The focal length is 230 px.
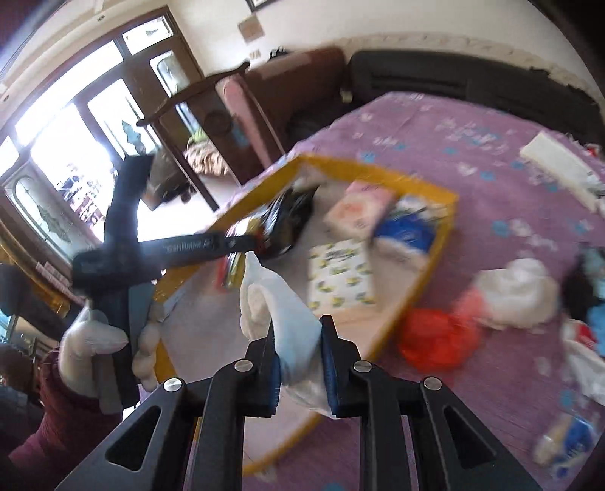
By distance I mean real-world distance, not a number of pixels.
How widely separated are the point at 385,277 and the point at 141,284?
0.664 ft

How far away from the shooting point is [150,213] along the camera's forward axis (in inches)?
99.49

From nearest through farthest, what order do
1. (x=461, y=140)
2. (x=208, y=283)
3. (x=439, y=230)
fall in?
(x=439, y=230)
(x=208, y=283)
(x=461, y=140)

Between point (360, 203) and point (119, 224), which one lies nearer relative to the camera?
point (119, 224)

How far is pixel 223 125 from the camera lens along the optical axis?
682 mm

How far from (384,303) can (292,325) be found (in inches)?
4.56

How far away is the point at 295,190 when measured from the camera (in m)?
0.26

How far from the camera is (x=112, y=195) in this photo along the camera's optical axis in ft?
0.40

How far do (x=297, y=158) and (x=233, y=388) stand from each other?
31.2cm

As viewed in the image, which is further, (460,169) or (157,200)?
(157,200)

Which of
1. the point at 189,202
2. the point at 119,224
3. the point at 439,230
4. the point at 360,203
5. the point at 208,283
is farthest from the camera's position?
the point at 189,202

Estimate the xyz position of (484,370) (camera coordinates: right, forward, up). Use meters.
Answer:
(0.147, 0.124, -0.087)

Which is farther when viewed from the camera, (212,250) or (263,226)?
(263,226)

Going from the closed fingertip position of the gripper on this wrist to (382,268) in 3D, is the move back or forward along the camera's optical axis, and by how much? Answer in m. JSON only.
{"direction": "forward", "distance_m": 0.078}

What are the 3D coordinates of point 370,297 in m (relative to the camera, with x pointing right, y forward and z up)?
(0.055, 0.172, -0.028)

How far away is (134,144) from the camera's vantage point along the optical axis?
6.639 ft

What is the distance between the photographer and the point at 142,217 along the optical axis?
2.53m

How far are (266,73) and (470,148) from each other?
3.905 ft

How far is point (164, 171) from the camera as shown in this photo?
97.51 inches

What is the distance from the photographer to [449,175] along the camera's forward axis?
0.816ft

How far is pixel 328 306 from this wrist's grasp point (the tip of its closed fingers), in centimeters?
5.4

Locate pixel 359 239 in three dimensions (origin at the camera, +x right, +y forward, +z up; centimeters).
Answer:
(5.6, 21.0, 1.9)

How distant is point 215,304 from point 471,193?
336 millimetres

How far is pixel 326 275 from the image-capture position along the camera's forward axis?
0.643ft

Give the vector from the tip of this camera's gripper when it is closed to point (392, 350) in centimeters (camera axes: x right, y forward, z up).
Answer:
(7.4, 3.6, -3.5)

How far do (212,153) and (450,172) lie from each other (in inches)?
78.28

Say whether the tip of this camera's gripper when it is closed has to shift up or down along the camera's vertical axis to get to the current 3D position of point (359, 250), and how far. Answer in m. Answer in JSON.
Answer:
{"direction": "up", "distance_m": 0.045}
